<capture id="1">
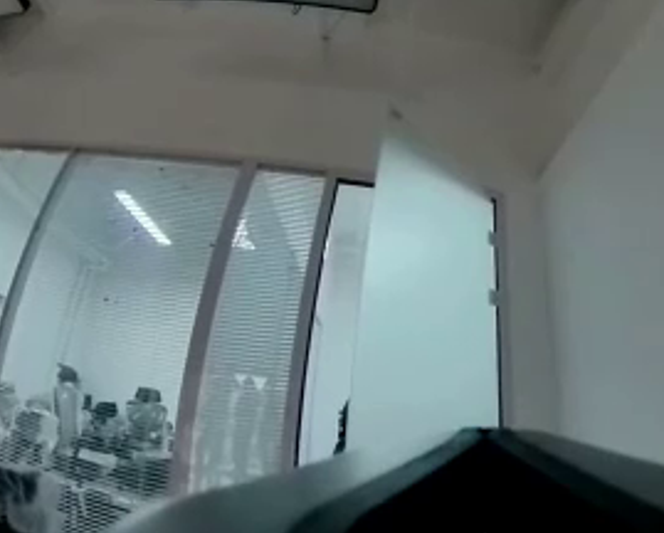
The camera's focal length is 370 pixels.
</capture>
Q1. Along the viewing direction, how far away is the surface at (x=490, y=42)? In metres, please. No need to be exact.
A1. 2.4 meters

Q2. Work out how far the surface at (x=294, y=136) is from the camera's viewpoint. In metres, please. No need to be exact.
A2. 2.1 meters

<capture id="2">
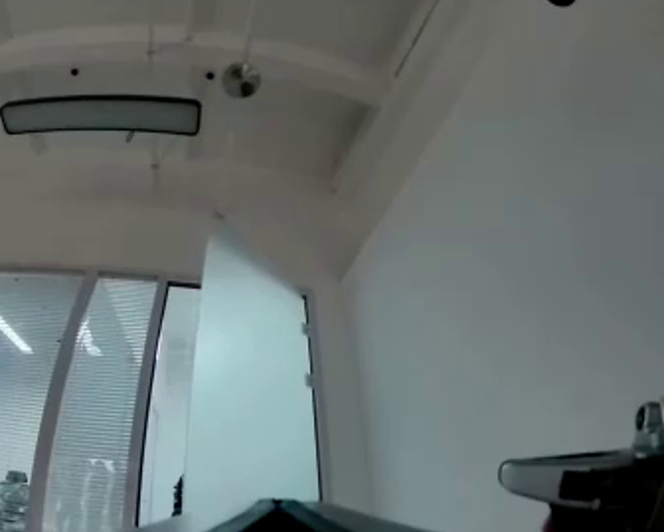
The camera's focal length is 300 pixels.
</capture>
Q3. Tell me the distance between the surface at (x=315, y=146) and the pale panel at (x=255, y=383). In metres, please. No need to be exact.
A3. 2.3 meters

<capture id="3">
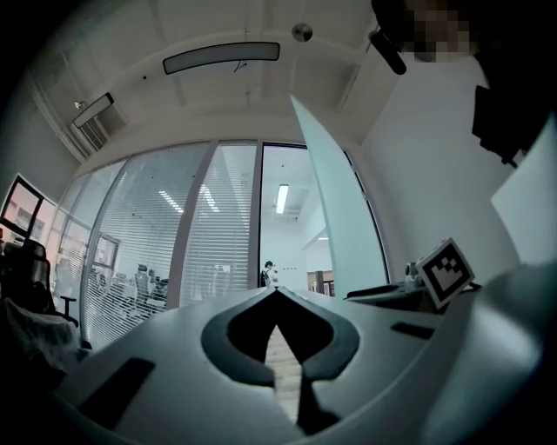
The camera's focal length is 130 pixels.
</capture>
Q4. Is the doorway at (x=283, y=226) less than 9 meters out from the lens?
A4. yes

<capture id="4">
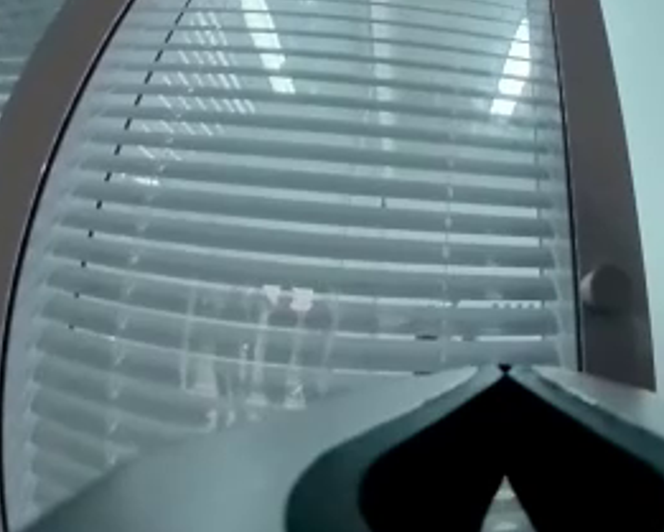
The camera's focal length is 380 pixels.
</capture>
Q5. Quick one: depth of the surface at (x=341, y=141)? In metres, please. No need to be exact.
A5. 0.3 meters

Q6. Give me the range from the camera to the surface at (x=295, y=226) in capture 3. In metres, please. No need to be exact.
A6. 4.1 meters

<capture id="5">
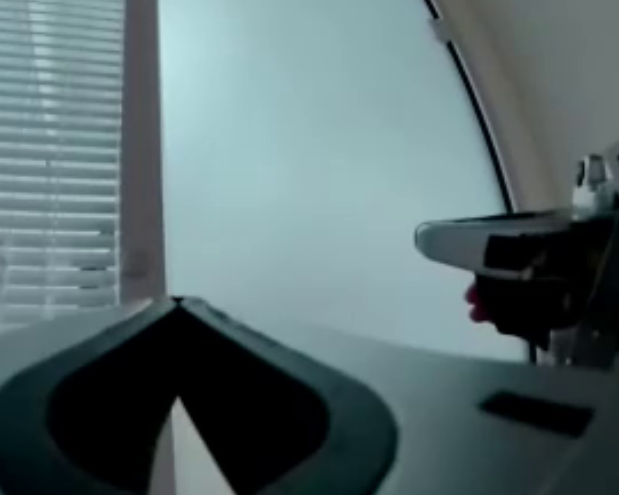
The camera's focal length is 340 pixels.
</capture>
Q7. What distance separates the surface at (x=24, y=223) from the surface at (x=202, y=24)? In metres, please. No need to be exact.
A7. 0.4 meters

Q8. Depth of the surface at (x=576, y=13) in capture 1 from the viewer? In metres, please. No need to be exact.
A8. 1.7 meters

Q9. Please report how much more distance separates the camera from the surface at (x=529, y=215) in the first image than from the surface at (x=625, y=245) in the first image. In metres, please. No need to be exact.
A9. 0.8 meters

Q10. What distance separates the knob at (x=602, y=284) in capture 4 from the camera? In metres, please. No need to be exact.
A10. 0.2 meters

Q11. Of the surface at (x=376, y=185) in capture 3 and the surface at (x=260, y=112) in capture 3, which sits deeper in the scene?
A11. the surface at (x=260, y=112) in capture 3

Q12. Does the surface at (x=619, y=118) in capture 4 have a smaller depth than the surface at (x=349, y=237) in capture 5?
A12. yes

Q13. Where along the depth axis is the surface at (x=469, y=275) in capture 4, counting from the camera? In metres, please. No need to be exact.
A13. 0.2 meters

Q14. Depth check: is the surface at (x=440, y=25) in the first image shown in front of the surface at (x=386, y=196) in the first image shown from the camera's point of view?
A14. no

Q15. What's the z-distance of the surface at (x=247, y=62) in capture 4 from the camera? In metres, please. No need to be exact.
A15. 0.3 meters

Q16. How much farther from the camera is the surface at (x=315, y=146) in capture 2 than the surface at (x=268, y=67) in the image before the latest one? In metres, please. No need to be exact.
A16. 2.5 meters

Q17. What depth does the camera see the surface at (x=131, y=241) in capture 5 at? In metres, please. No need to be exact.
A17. 0.4 meters

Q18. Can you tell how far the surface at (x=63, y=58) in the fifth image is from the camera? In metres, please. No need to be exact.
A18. 0.3 meters

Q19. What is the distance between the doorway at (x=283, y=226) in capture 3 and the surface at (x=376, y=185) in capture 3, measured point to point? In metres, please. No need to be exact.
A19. 3.2 meters

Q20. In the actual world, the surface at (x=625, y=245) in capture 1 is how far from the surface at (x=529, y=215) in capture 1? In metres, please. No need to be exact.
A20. 0.9 meters

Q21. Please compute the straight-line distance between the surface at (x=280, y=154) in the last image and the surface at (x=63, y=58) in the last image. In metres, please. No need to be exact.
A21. 0.4 meters

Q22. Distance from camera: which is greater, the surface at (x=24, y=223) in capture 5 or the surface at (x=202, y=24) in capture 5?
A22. the surface at (x=202, y=24) in capture 5

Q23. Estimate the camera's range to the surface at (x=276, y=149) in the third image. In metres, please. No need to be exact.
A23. 1.2 meters

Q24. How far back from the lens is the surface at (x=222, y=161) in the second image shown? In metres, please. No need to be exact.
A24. 2.7 meters

